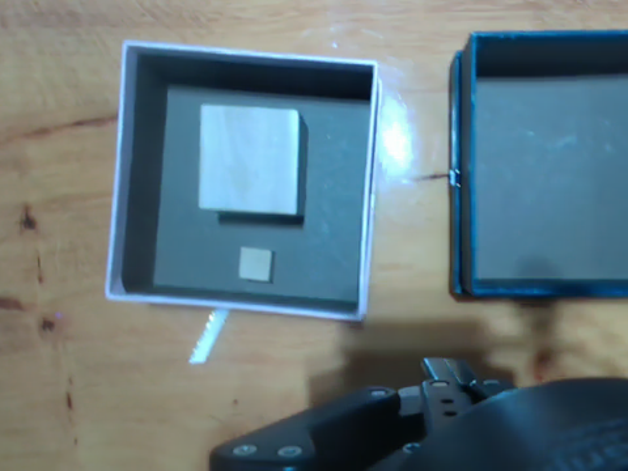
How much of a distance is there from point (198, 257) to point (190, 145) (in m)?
0.076

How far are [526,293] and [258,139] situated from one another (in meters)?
0.178

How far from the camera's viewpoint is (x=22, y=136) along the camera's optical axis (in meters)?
0.427

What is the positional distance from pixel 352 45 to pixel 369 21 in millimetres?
20

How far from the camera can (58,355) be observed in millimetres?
428

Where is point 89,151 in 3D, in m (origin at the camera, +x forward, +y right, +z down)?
(0.424, -0.157, -0.059)

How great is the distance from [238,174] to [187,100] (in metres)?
0.096

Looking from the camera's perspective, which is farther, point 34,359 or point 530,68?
point 34,359

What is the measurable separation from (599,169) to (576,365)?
13.5 centimetres

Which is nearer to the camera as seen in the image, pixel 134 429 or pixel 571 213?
pixel 571 213

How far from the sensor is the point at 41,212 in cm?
42.8

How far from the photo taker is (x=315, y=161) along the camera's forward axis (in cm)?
40.6

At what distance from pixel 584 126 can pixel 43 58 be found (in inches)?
14.71

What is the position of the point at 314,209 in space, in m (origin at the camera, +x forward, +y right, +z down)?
(0.406, 0.000, -0.018)

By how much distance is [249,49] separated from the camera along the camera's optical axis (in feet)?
1.357

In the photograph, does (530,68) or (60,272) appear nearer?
(530,68)

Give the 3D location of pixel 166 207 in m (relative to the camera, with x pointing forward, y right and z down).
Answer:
(0.412, -0.101, -0.019)

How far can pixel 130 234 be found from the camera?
0.364m

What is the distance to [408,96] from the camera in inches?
15.98

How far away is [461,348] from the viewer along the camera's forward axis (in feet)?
1.330

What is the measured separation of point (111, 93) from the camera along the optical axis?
422 mm
